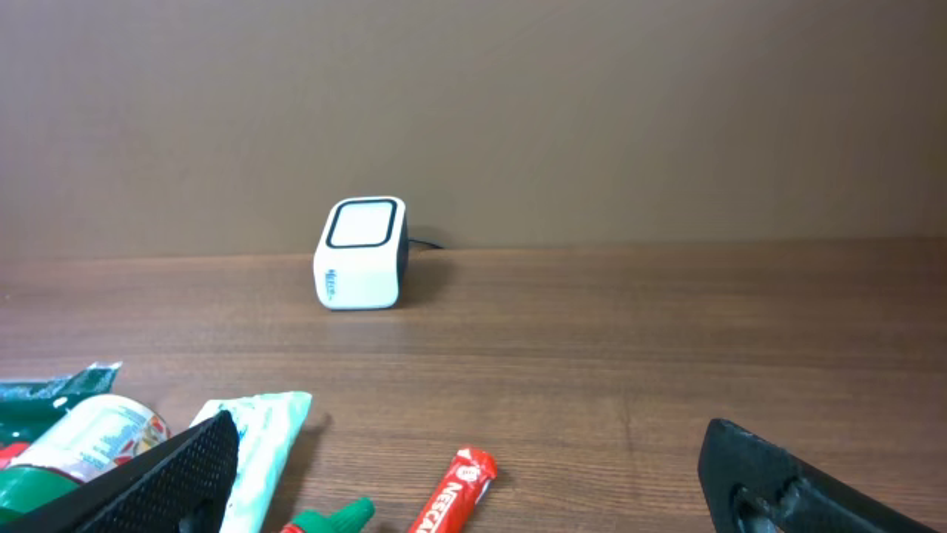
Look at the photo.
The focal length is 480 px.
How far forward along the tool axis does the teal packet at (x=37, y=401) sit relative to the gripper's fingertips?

about 8.7 in

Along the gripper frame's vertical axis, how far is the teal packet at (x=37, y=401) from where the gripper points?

7.2 in down

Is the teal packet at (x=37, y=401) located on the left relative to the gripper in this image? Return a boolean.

true

